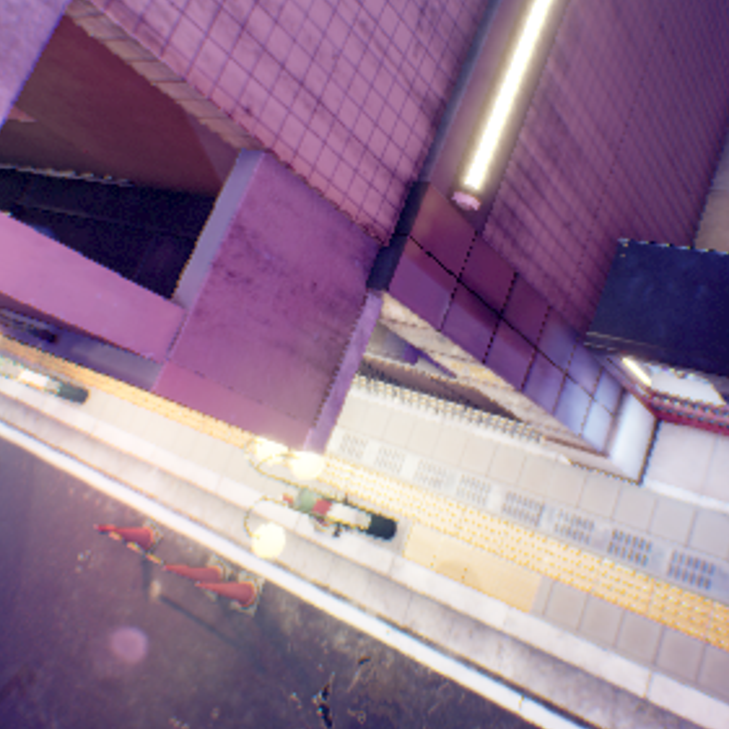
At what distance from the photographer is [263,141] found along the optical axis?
3.64m

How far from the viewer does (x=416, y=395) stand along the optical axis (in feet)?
30.7

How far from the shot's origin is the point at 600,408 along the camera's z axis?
687cm

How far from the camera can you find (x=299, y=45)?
3.66 metres

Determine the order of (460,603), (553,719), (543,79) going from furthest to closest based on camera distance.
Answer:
(460,603) > (553,719) > (543,79)

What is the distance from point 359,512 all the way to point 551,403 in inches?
146

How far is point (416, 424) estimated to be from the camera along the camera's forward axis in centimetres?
929

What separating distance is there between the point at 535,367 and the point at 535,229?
0.97 metres

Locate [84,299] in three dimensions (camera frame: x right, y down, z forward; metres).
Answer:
(-1.07, -0.27, 3.23)

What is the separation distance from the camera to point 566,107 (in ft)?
18.5

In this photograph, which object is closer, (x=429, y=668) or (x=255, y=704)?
(x=429, y=668)

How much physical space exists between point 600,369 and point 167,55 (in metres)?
4.63

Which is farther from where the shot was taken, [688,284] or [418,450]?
[418,450]

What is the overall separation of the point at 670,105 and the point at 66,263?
229 inches

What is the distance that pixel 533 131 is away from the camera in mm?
5368

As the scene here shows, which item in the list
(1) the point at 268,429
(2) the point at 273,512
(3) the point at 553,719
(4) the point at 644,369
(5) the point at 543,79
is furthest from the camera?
(2) the point at 273,512

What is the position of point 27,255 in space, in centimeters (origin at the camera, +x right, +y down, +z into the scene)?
(-121, -41, 302)

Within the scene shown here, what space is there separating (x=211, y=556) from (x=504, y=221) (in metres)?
6.72

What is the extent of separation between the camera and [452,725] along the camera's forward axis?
27.1 feet

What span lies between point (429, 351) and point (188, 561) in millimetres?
6304

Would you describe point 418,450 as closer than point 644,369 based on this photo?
No

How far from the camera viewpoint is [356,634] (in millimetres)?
9132

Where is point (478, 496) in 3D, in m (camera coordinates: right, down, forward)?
(1.18, 1.28, 8.60)
